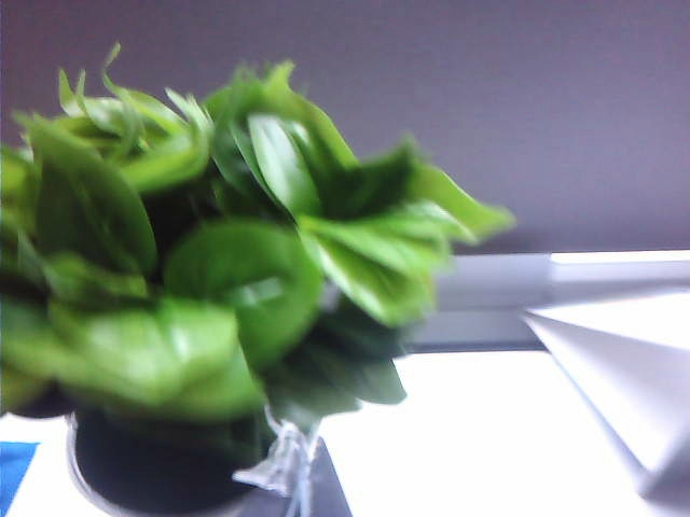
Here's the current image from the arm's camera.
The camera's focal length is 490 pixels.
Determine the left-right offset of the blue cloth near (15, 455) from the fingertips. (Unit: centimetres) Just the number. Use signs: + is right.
-28.4
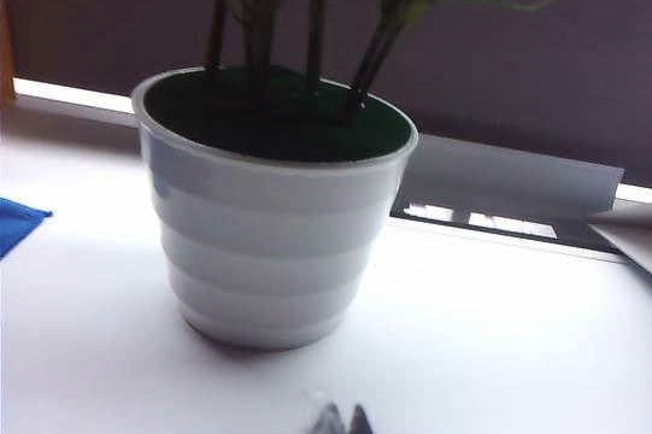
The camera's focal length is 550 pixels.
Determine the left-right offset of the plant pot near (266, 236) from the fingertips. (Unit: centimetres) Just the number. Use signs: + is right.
-5.9
